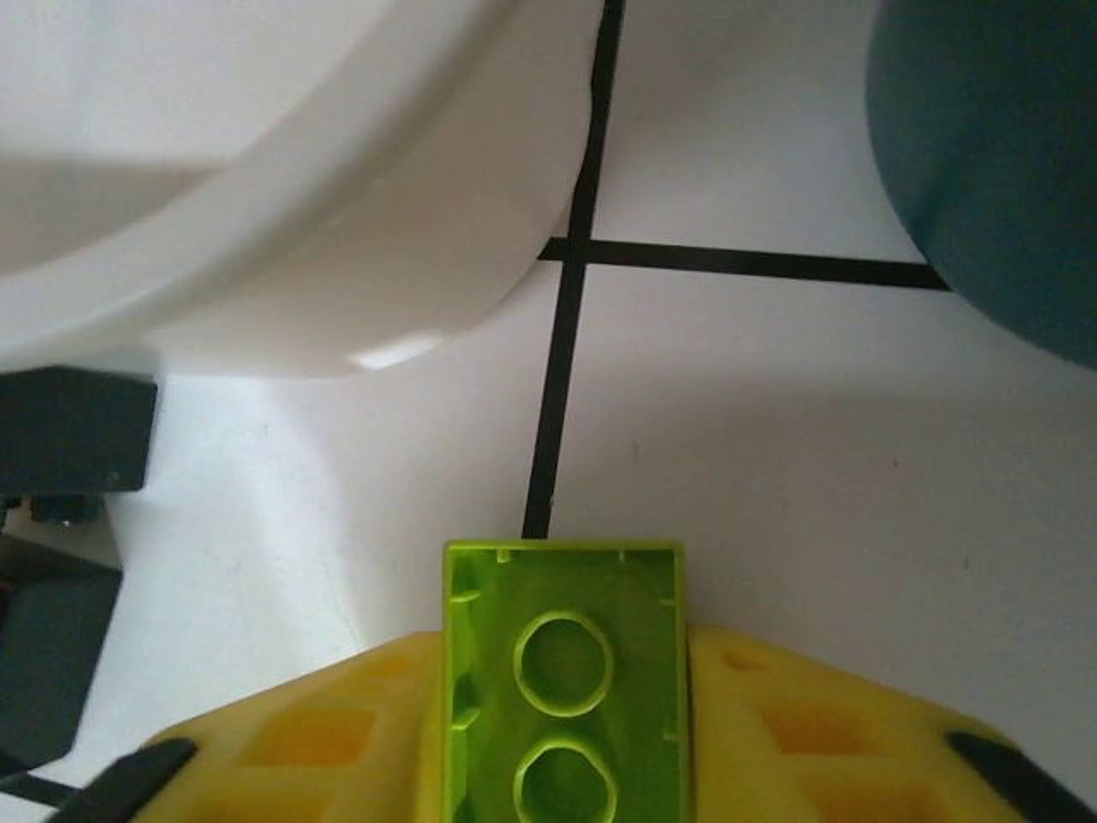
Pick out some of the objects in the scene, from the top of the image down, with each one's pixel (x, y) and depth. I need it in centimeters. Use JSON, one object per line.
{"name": "dark teal bowl", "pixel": [983, 114], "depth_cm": 5.9}
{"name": "black plastic part", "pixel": [65, 431], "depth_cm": 10.0}
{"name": "black plastic part", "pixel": [50, 510], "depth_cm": 10.6}
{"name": "black plastic part", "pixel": [57, 607], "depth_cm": 10.4}

